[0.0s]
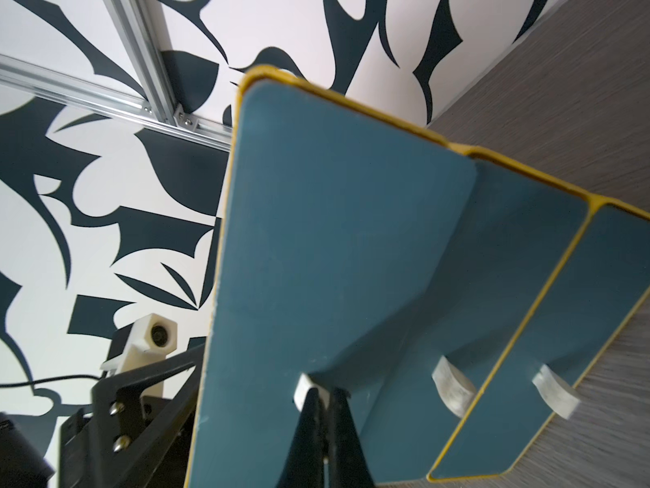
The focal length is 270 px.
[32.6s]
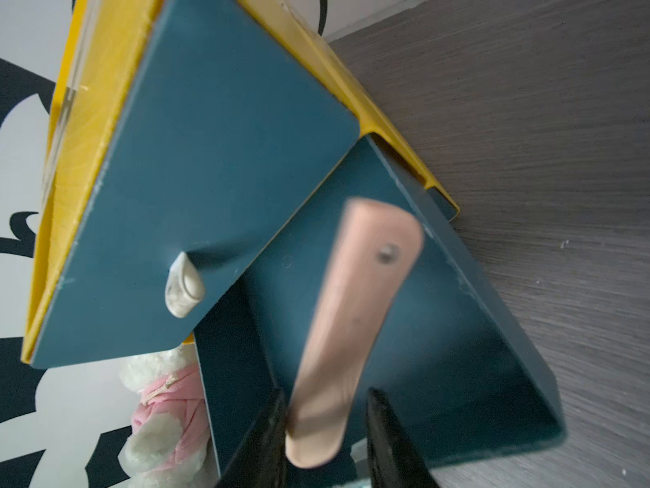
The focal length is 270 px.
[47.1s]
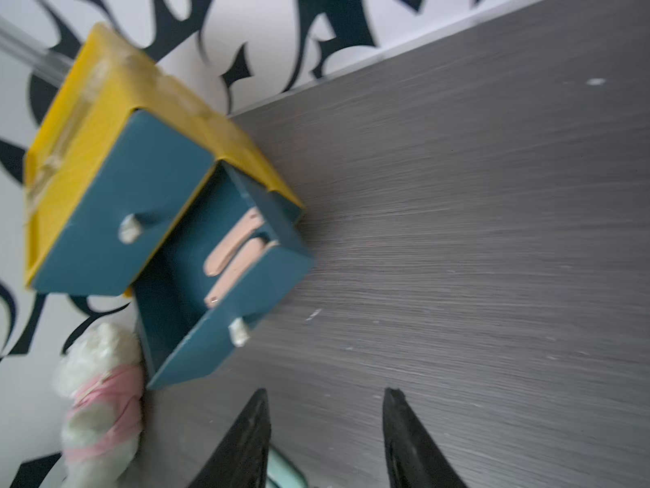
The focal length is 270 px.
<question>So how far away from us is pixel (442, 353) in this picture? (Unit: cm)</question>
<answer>26 centimetres</answer>
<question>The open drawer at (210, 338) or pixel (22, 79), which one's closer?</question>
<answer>the open drawer at (210, 338)</answer>
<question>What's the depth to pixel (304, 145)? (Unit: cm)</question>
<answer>43 centimetres</answer>
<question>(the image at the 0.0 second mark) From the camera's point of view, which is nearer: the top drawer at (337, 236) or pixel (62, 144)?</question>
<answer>the top drawer at (337, 236)</answer>
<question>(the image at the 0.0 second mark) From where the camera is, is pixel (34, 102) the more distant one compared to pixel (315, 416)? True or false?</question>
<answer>true</answer>
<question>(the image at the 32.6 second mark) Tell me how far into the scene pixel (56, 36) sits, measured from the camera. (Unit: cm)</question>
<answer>37 centimetres</answer>
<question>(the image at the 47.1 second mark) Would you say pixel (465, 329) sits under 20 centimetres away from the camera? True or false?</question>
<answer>false</answer>
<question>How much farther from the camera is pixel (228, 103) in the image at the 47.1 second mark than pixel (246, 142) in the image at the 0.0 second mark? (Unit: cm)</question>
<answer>48 centimetres</answer>
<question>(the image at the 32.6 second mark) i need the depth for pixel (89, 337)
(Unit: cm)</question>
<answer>14 centimetres</answer>
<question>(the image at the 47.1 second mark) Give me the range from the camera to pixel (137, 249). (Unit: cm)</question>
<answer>27 centimetres</answer>
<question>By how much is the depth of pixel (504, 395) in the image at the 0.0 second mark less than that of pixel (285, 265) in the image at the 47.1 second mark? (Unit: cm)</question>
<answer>9 centimetres</answer>
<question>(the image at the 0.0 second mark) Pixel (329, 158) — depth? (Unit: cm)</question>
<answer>7 centimetres</answer>
